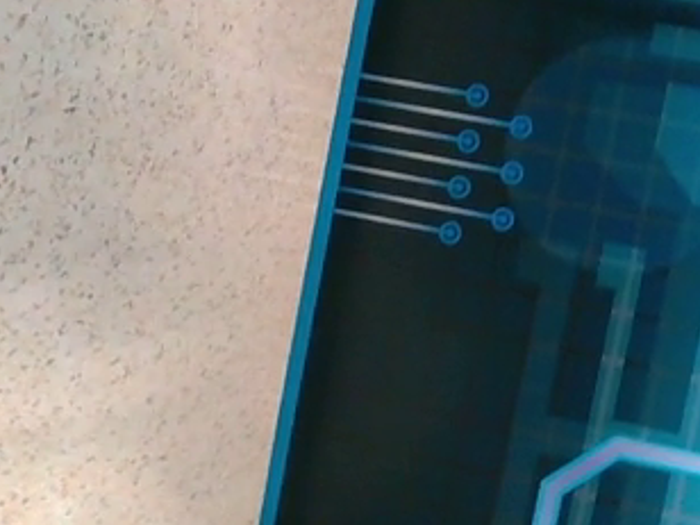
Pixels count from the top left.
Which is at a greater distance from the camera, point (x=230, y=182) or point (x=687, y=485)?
point (x=687, y=485)
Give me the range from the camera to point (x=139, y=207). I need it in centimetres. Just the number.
42.6
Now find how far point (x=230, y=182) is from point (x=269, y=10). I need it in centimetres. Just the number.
10.1
